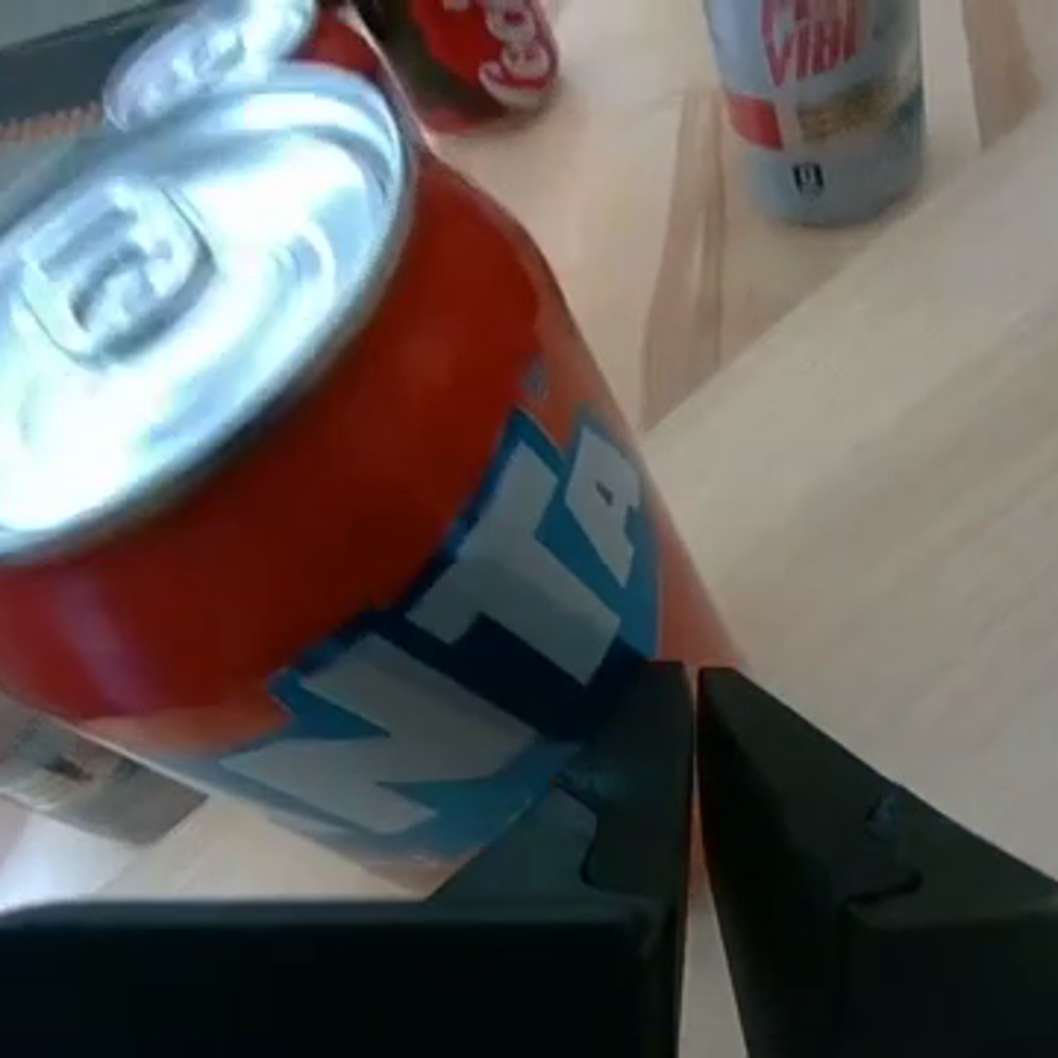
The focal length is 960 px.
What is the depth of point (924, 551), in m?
0.18
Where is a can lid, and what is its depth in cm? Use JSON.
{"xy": [136, 307], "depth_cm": 7.5}
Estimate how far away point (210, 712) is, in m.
0.08
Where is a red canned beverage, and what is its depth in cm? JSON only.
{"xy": [233, 436], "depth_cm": 6.8}
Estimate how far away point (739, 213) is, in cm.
31.1
